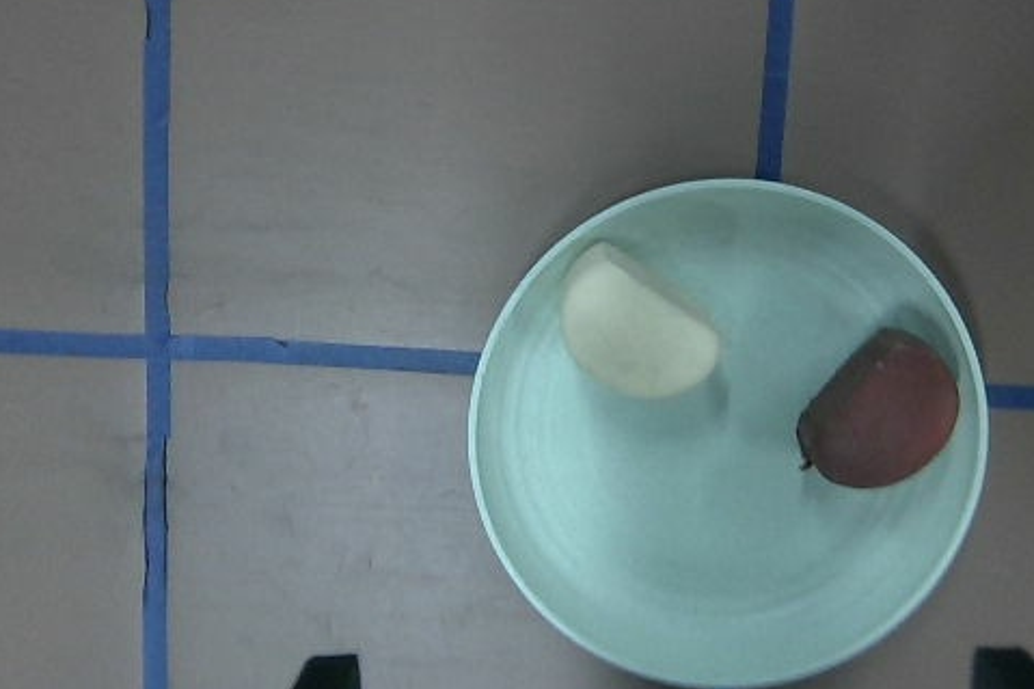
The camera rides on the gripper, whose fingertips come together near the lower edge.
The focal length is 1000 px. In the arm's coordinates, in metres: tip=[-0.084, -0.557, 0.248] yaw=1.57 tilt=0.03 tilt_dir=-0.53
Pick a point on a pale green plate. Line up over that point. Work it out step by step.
Pale green plate: pixel (659, 528)
Where the gripper would land: (624, 398)
Gap right in the image: about 0.015 m
Gap up in the image: about -0.063 m
Image right, in the arm's axes = (cos(yaw), sin(yaw)) = (cos(1.57), sin(1.57)) = (0.001, 1.000)
Image up, in the arm's axes = (-sin(yaw), cos(yaw)) = (-1.000, 0.001)
Move = gap right * image right + gap up * image up = 0.015 * (0.001, 1.000) + (-0.063) * (-1.000, 0.001) = (0.063, 0.015) m
Target = tip + move = (-0.084, -0.557) + (0.063, 0.015) = (-0.021, -0.542) m
Length of the move = sqrt(0.063^2 + 0.015^2) = 0.065 m
Already lined up (within 0.02 m)? 0.065 >= 0.02, so no
